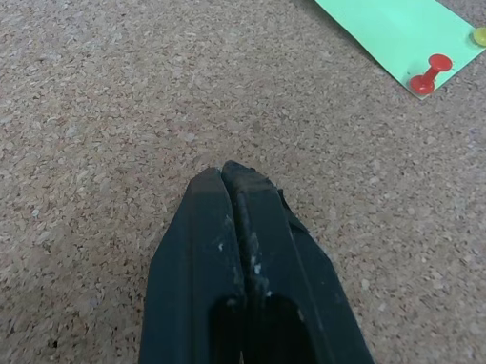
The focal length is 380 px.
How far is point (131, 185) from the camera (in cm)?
10.6
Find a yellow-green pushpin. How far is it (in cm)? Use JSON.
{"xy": [484, 35], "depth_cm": 14.3}
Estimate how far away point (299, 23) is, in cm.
14.6
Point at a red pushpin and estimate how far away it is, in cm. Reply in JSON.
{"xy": [423, 83], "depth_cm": 12.7}
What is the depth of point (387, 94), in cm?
12.9
